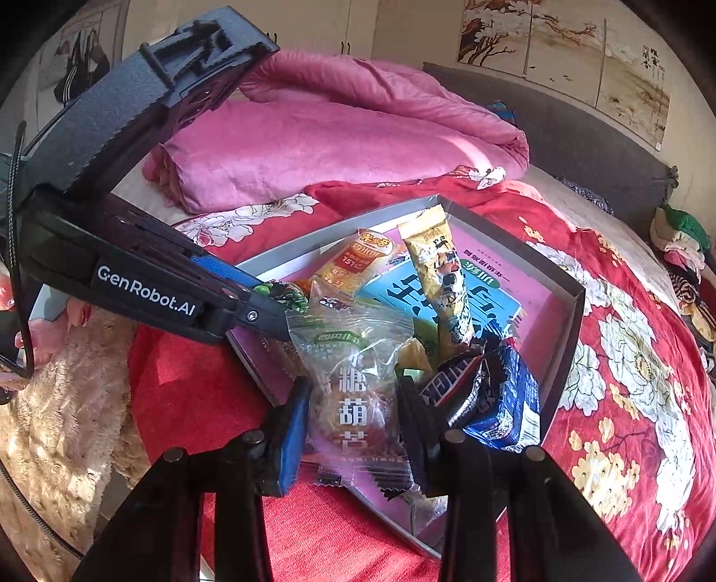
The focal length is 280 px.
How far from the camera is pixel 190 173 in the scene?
10.25 inches

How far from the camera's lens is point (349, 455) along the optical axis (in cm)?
9.3

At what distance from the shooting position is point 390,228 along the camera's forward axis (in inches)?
11.75

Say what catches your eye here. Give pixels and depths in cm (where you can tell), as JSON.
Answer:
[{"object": "clear candied-hawthorn packet", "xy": [354, 381]}, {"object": "pink quilt", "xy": [340, 130], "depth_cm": 36.4}, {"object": "box", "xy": [573, 314], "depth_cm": 21.6}, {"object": "dark blue packet", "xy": [497, 394], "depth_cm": 10.8}]

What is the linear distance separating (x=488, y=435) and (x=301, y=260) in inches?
7.68

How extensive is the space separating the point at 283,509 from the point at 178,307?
0.11m

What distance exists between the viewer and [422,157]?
43.5cm

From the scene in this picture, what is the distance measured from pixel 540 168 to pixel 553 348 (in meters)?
1.92

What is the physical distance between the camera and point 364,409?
0.311ft

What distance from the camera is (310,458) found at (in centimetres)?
9.7

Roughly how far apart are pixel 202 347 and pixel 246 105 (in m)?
0.36

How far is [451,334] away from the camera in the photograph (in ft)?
0.52

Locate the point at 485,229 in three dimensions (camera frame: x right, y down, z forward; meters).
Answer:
(0.160, -0.103, 0.300)

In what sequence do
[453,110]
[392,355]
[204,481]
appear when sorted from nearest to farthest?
[204,481], [392,355], [453,110]

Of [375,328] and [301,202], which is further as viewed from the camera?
[301,202]

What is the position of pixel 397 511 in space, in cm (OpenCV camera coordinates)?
(2.1, 10.0, 11.2)

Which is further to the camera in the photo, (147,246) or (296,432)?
(296,432)

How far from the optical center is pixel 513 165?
67.5cm
